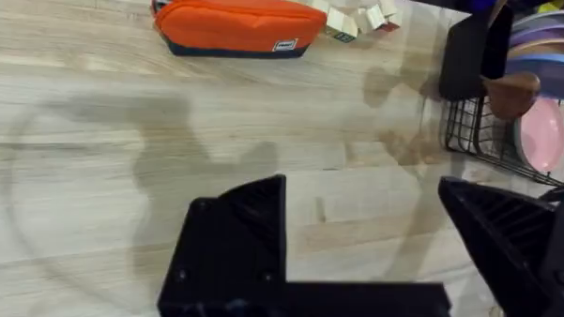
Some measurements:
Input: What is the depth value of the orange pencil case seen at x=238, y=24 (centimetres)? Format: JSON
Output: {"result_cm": 42.7}
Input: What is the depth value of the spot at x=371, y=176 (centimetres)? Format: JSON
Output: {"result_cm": 61.9}
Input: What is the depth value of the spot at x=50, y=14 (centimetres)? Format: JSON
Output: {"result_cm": 42.0}
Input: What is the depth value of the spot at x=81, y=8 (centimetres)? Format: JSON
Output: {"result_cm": 43.3}
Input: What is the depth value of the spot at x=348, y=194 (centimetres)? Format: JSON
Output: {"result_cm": 59.8}
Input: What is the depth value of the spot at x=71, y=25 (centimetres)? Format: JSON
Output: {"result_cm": 42.9}
